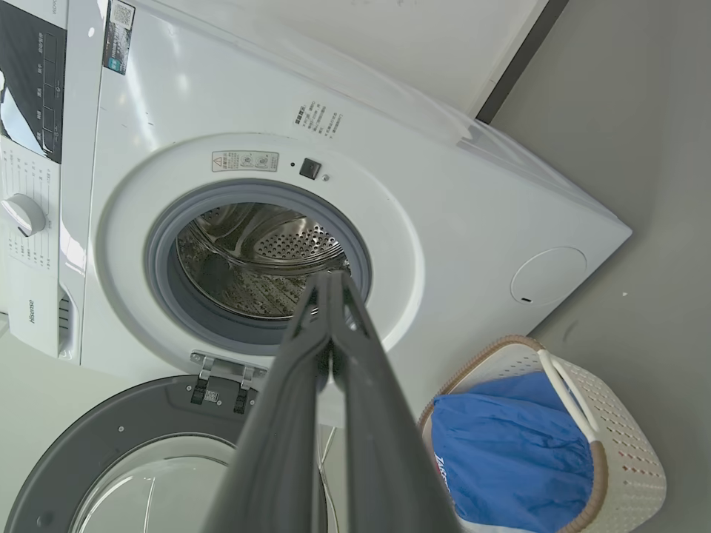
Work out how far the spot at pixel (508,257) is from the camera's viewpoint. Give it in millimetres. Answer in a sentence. The spot at pixel (508,257) has a depth from the camera of 536 millimetres.
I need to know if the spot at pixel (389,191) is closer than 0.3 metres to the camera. No.
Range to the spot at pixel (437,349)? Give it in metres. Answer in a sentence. The camera sees the spot at pixel (437,349) at a depth of 0.644 metres.
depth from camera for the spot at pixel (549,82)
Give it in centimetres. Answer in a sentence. In camera coordinates, the spot at pixel (549,82) has a depth of 83.8 centimetres.
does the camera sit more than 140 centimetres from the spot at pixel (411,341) No.
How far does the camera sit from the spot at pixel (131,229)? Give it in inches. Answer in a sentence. From the viewpoint of this photo, the spot at pixel (131,229) is 18.5 inches away.
